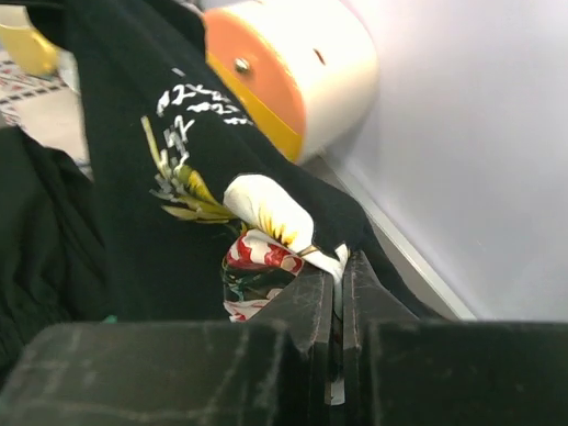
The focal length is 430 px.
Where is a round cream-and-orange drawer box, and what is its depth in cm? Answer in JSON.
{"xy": [295, 55], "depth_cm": 53.7}
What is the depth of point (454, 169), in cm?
62.2
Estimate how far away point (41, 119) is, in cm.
65.2
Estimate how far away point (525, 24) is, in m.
0.46
